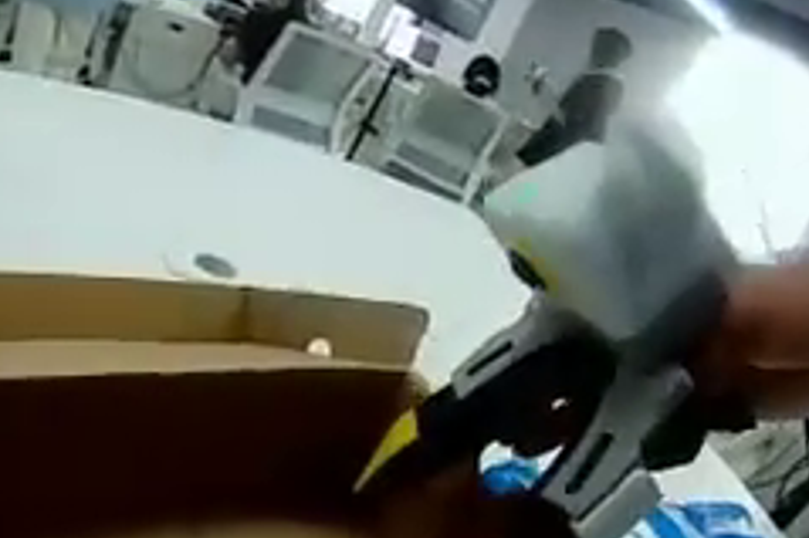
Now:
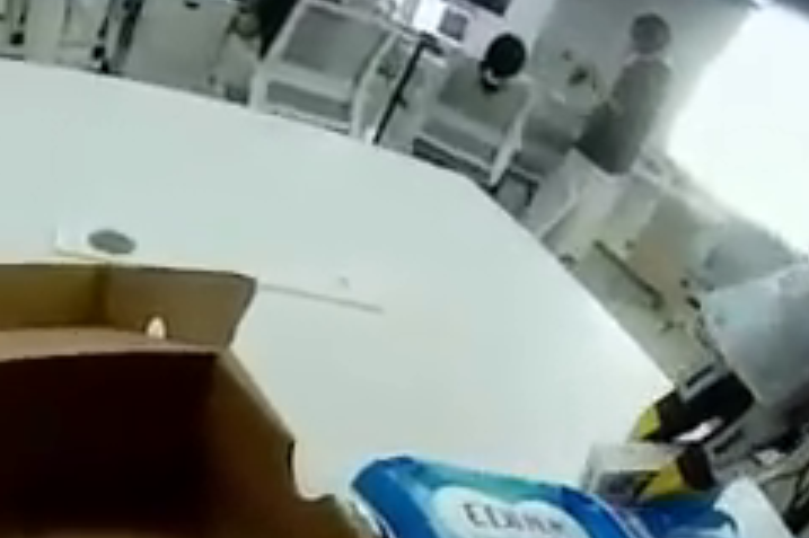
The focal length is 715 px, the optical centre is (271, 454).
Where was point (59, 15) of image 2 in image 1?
[48, 33]
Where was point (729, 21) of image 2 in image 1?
[688, 47]
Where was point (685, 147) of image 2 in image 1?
hidden
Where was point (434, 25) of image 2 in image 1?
[407, 51]
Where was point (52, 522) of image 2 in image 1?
[255, 518]
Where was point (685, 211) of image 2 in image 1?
hidden
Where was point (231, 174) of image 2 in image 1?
[283, 204]
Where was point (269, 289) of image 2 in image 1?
hidden
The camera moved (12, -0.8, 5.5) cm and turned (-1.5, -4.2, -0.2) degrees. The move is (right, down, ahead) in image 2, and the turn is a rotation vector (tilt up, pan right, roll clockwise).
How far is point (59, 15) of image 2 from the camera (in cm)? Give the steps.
In image 1: (48, 33)
Lens distortion: too large to triangulate
Estimated depth: about 225.8 cm
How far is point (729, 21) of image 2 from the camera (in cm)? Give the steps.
In image 1: (688, 47)
Lens distortion: too large to triangulate
Estimated depth: about 357.4 cm
